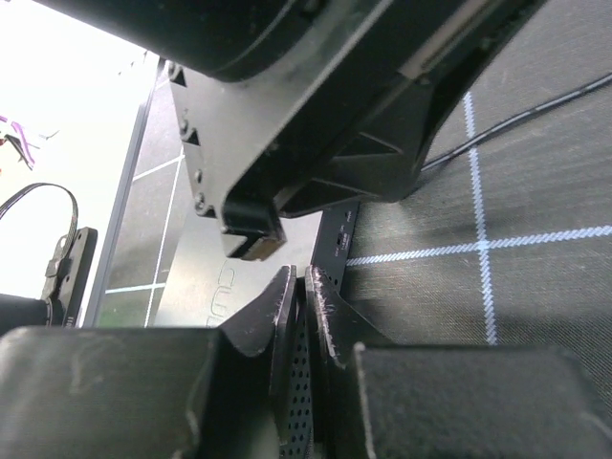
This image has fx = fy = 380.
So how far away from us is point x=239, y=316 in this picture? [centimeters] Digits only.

9.0

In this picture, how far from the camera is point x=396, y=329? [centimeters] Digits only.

14.8

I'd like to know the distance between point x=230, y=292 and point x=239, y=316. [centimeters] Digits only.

8.2

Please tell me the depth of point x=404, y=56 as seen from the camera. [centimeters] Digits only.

5.6

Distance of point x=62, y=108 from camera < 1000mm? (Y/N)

Y

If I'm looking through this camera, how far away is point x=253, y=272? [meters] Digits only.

0.164

